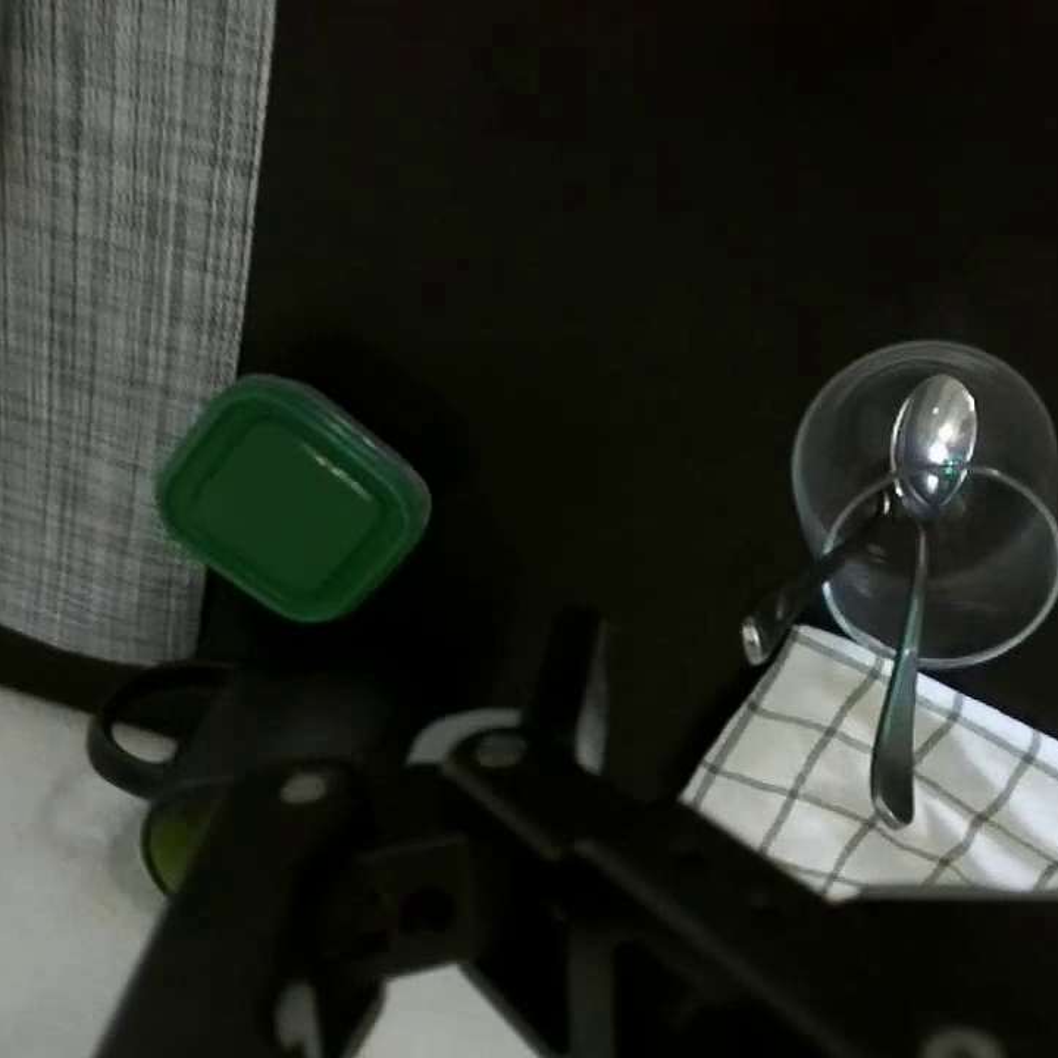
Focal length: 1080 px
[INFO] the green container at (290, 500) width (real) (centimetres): 9.0
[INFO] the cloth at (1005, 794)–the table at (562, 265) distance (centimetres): 28.3
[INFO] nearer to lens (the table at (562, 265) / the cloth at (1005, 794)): table
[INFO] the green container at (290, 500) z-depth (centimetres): 41.1
